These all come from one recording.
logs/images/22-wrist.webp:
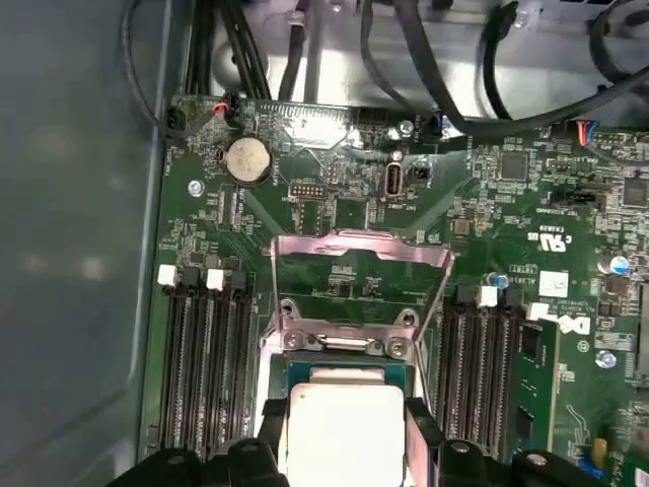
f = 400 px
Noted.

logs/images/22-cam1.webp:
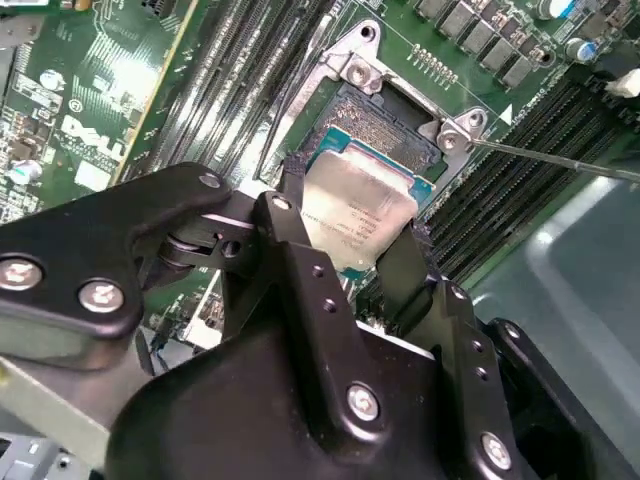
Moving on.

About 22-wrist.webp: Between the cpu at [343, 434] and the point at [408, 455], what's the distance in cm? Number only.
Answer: 2.3
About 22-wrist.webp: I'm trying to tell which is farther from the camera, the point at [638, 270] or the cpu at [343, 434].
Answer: point at [638, 270]
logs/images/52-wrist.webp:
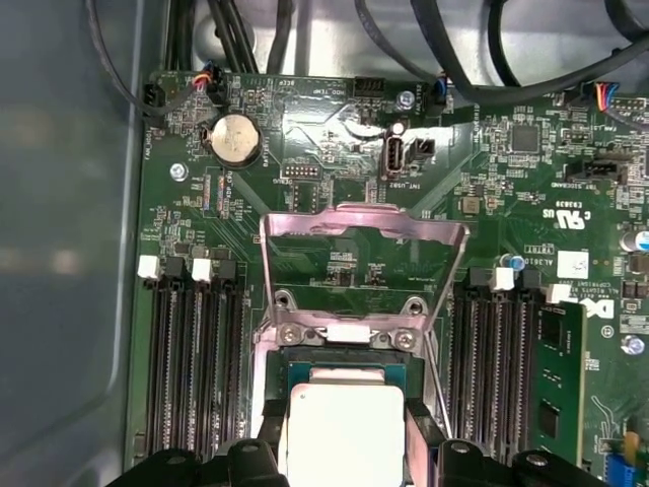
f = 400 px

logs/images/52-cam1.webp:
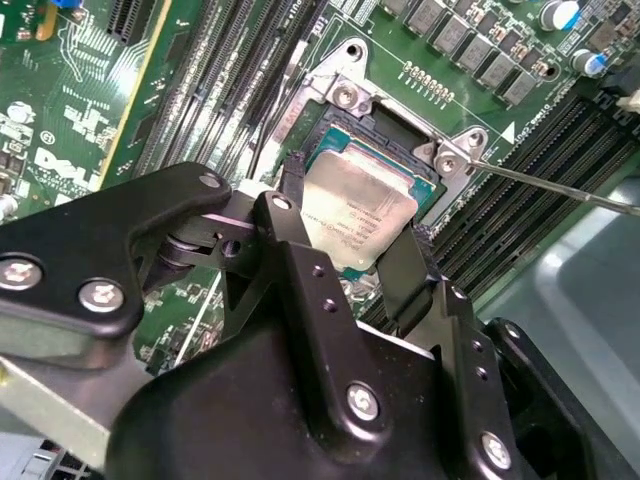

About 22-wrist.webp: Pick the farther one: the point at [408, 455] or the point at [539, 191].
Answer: point at [539, 191]
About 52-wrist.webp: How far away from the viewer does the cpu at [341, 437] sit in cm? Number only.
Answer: 14.7
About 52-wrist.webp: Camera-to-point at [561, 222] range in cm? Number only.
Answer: 17.0
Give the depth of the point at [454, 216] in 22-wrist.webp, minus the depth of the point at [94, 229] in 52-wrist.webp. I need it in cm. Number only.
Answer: 4.2
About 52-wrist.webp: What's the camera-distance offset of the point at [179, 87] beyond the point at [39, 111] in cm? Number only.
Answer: 5.8
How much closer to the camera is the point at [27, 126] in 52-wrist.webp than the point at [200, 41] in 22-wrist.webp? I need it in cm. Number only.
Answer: 10.9
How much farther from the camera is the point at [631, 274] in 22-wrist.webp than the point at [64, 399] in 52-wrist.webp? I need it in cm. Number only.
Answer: 5.3
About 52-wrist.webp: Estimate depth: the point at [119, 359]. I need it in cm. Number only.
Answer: 16.2
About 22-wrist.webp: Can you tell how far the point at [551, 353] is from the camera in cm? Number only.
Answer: 15.5
